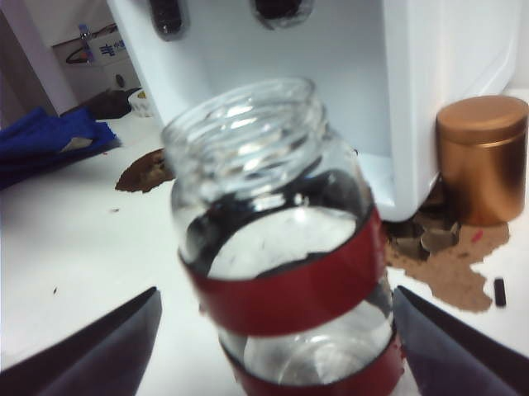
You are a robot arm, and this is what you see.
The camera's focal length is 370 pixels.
Prompt: To slide the bottle at pixel 281,248 away from the copper cylinder at pixel 481,157, which way should I push it, right or left, from the camera's view?
Response: Left

Prompt: Starting from the centre of the picture, which direction leads away from the copper cylinder at pixel 481,157, right or left?
Response: Left

Prompt: Towing the bottle at pixel 281,248 and the copper cylinder at pixel 481,157 away from the lens together, is the bottle at pixel 281,248 the trailing one?
Response: Yes

